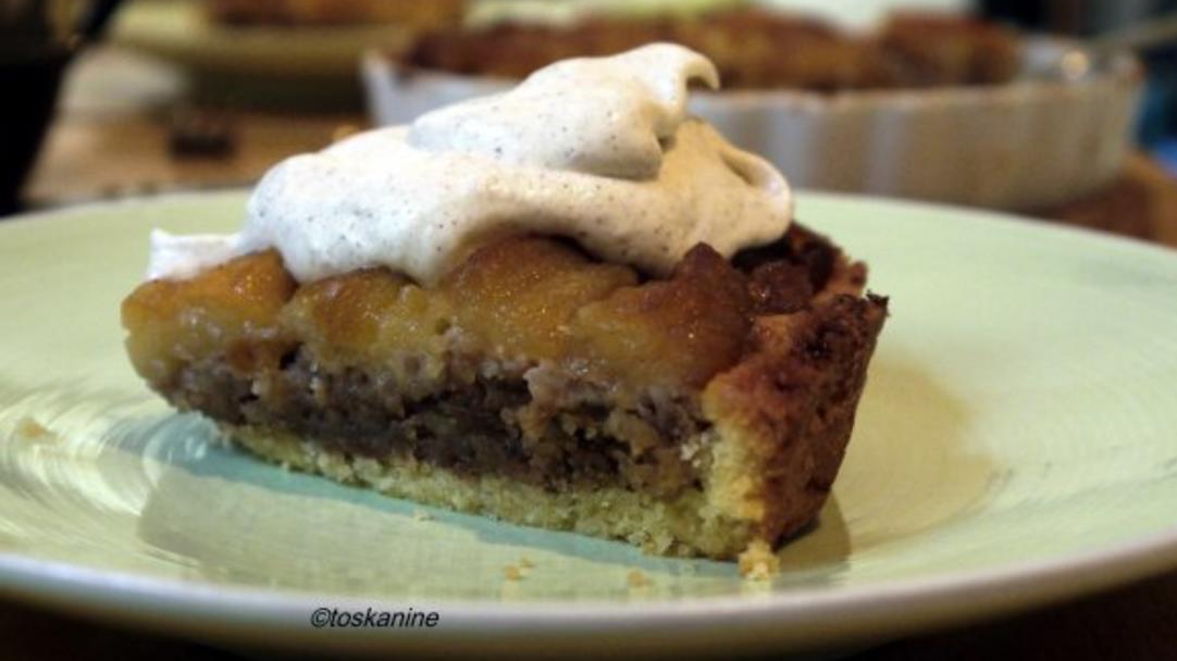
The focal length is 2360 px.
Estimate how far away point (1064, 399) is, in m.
0.358
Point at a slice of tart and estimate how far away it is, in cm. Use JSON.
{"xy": [530, 315], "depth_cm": 32.5}
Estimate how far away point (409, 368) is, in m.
0.340
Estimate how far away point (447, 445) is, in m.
0.344
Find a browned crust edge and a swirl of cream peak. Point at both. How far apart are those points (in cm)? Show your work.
Browned crust edge: pixel (801, 398), depth: about 31.3 cm
Swirl of cream peak: pixel (513, 179), depth: about 33.7 cm
Difference across the image: about 5.0 cm
Depth difference = 33.7 - 31.3 = 2.4 cm
Straight-line distance = sqrt(difference across the image^2 + depth difference^2) = sqrt(5.0^2 + 2.4^2) = 5.5 cm
